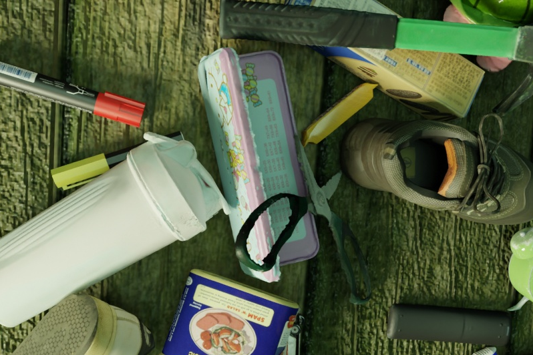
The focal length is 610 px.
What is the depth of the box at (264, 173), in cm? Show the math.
Edges: (230, 47), (277, 280)
Real size ≈ 22.3 cm
Size in the image = √((277 - 230)² + (280 - 47)²) = 238 px
Distance from the camera = focal length · real size / size in the image = 610 · 22.3 / 238 = 57.2 cm
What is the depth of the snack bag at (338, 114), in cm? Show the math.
Edges: (301, 144), (375, 84)
Real size ≈ 9.7 cm
Size in the image = √((375 - 301)² + (144 - 84)²) = 95 px
Distance from the camera = focal length · real size / size in the image = 610 · 9.7 / 95 = 62.3 cm
